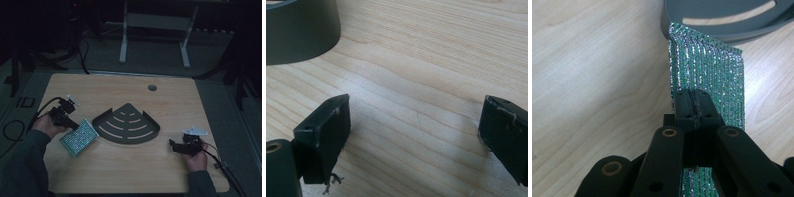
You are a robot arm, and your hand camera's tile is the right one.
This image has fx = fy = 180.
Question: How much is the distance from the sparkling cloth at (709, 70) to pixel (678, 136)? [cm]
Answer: 9.5 centimeters

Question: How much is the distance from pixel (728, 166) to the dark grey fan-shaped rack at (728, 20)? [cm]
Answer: 18.9 centimeters

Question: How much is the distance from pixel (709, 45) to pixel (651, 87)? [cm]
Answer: 7.6 centimeters

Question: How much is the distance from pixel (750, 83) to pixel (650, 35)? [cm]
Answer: 12.8 centimeters

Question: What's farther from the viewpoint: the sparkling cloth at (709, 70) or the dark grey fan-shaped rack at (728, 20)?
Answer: the dark grey fan-shaped rack

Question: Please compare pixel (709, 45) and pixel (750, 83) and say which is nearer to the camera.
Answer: pixel (709, 45)

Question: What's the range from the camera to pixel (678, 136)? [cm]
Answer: 7.1 centimeters

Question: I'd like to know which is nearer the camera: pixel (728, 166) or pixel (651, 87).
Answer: pixel (728, 166)

